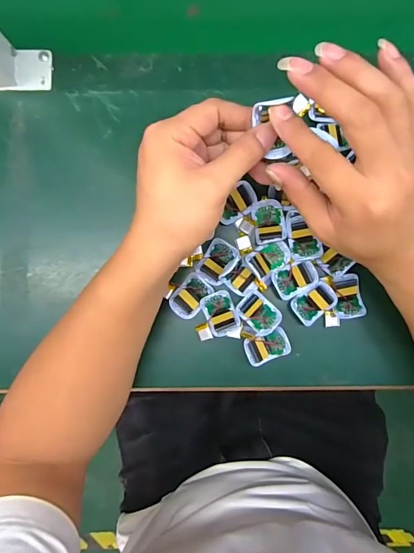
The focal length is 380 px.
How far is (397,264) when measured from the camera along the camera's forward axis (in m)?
0.290

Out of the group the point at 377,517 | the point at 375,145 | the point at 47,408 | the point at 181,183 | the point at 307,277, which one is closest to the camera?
the point at 375,145

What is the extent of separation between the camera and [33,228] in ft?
1.296

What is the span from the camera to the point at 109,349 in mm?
301

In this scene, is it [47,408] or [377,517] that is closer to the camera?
[47,408]

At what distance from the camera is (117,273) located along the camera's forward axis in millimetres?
292

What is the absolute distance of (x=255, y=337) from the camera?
37.1cm

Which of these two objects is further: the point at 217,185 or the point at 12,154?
the point at 12,154

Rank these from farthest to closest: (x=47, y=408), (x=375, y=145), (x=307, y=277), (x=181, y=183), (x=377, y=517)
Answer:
(x=377, y=517)
(x=307, y=277)
(x=47, y=408)
(x=181, y=183)
(x=375, y=145)

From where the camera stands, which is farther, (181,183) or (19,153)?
(19,153)

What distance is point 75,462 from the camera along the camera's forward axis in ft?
1.109

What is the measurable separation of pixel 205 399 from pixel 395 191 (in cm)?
37.9

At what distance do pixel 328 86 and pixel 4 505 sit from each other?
0.358 m

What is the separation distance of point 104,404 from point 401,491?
1.200 meters

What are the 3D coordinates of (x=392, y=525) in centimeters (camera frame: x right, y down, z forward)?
(57.3, 76.5, 113.7)

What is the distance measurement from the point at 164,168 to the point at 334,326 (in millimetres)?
227

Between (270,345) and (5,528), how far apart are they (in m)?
0.252

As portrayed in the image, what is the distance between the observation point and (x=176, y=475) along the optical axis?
1.616 feet

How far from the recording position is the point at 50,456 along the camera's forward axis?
0.323m

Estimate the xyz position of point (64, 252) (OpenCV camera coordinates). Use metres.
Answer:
(-0.141, -0.024, 0.392)

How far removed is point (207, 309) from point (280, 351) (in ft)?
0.269

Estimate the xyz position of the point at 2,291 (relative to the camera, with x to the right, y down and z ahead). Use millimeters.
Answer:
(-205, 16, 397)

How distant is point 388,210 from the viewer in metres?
0.245
